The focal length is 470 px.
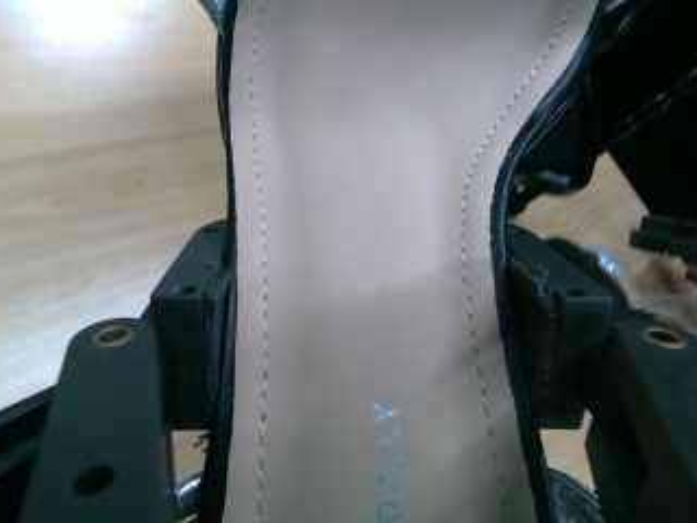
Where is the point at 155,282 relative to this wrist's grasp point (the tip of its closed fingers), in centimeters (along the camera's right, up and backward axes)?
(-13.8, -1.9, -22.3)

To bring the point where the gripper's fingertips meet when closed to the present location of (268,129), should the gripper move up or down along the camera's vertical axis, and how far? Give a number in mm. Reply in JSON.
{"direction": "up", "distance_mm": 21}

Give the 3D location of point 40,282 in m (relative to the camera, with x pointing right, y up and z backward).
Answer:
(-0.200, -0.013, -0.297)

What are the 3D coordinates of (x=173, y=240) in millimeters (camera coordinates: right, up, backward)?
(-131, 15, -349)

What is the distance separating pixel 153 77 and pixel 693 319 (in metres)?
0.679

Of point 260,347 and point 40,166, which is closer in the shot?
point 260,347

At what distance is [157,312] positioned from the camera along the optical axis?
0.076 m

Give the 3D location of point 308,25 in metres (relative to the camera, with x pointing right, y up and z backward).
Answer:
(-0.008, 0.048, -0.095)

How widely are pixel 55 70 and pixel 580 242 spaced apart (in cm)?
57.3

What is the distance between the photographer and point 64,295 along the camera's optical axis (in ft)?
0.986

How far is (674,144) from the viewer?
670 mm

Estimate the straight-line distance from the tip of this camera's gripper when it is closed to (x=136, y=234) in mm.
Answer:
278

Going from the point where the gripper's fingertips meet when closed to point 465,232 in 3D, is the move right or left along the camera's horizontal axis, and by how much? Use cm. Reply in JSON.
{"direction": "right", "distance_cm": 2.1}

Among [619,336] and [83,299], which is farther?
[83,299]

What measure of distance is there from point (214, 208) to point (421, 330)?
0.319 m

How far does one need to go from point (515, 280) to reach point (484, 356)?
1.5 cm

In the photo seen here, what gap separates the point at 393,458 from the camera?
0.076 m

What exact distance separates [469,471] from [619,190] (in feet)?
2.355

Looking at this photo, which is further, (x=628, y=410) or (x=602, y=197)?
(x=602, y=197)

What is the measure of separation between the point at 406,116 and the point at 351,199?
0.021m

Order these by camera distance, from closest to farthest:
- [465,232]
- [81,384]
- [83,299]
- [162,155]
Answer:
1. [81,384]
2. [465,232]
3. [83,299]
4. [162,155]

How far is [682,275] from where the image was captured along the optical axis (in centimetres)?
66.0

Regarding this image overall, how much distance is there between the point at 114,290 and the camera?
31.6 centimetres

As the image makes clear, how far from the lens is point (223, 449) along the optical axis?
0.252 feet

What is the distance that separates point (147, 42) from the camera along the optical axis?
1.341 ft

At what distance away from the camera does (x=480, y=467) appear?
7.7 cm

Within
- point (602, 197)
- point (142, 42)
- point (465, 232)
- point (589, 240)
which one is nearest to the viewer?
point (465, 232)
